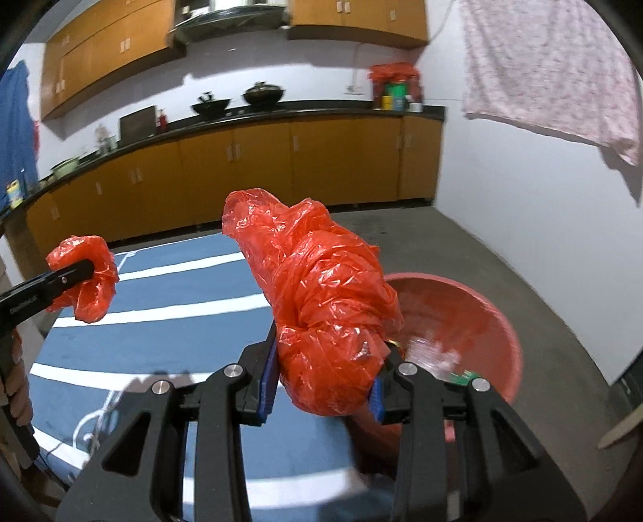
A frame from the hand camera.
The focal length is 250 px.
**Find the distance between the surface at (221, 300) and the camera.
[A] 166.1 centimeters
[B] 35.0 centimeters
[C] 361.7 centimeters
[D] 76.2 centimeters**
B

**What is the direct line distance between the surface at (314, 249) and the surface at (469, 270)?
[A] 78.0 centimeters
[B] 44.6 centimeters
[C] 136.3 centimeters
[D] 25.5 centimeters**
C

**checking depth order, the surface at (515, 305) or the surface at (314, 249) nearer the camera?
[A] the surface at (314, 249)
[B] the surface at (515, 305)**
A

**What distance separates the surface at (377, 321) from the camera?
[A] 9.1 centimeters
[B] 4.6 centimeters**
A

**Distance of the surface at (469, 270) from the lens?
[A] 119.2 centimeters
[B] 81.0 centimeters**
A

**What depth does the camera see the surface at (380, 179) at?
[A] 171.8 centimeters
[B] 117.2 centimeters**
A

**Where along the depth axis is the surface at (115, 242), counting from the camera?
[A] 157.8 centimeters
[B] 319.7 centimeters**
A

